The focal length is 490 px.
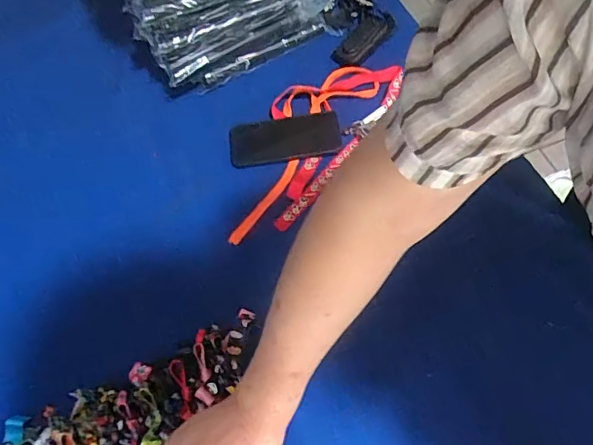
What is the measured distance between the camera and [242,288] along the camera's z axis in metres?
0.818

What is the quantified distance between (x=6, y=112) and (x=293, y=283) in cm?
68.0

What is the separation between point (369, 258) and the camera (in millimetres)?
397

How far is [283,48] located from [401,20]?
220 millimetres

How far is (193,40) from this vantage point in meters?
0.808

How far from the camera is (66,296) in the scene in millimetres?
754

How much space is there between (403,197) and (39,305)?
628 millimetres

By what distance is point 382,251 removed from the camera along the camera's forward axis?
1.301 feet

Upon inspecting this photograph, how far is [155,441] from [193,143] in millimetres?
514

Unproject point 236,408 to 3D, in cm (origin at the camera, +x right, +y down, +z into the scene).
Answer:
(-5.6, 18.1, 47.7)

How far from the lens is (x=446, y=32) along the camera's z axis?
0.881 ft

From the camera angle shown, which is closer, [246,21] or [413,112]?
[413,112]

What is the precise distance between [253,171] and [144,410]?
36.9cm

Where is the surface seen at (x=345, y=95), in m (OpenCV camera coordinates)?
(0.086, -0.210, 0.809)

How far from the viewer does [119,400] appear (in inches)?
21.96

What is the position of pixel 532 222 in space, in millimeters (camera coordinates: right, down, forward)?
(348, 0, 678)

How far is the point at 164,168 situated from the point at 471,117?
69.6 centimetres

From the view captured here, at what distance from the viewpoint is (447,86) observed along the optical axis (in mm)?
271

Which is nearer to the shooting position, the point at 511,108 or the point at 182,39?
the point at 511,108

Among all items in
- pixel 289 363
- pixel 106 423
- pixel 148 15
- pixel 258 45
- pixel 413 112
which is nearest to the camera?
pixel 413 112

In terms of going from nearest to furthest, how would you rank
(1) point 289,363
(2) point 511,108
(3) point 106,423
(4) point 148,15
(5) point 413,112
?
(2) point 511,108 → (5) point 413,112 → (1) point 289,363 → (3) point 106,423 → (4) point 148,15

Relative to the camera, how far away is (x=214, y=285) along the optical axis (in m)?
0.806

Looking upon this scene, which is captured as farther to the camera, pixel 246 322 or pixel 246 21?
pixel 246 21
